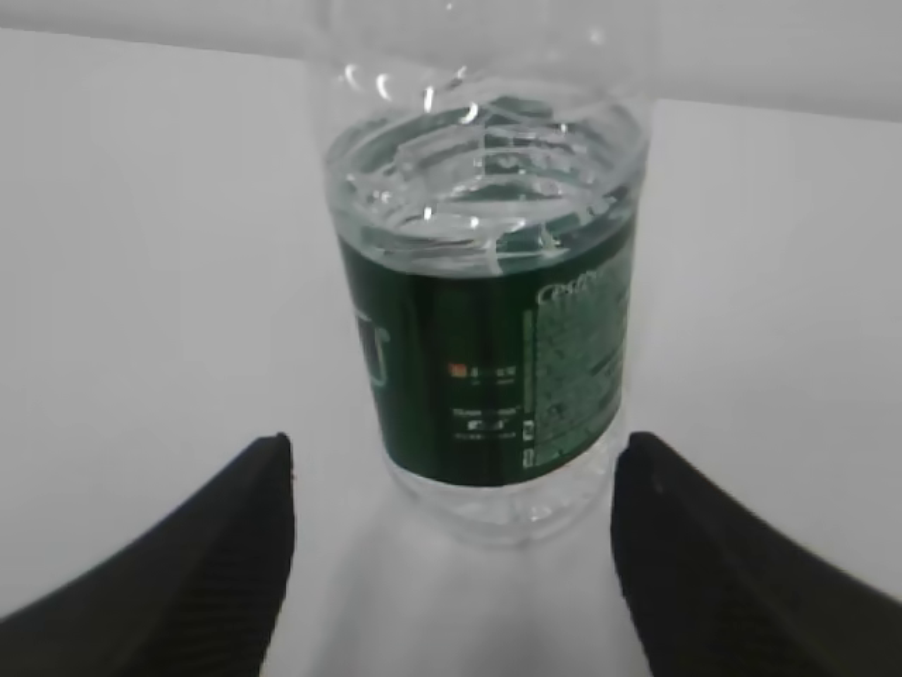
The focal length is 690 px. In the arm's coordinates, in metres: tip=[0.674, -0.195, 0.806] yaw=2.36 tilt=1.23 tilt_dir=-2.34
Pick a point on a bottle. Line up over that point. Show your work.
Bottle: at (486, 325)
Going straight down, the gripper lands at: (453, 591)
Gap right in the image ~ 0.008 m
Gap up in the image ~ 0.016 m
Image right, in the arm's axes = (cos(yaw), sin(yaw)) = (cos(2.36), sin(2.36)) = (-0.710, 0.704)
Image up, in the arm's axes = (-sin(yaw), cos(yaw)) = (-0.704, -0.710)
Move = gap right * image right + gap up * image up = 0.008 * (-0.710, 0.704) + 0.016 * (-0.704, -0.710) = (-0.017, -0.006) m
Goal = tip + move = (0.674, -0.195) + (-0.017, -0.006) = (0.657, -0.201) m
Distance to move = sqrt((-0.017)**2 + (-0.006)**2) = 0.018 m
Already lined up (within 0.02 m)? 0.018 < 0.02, so yes
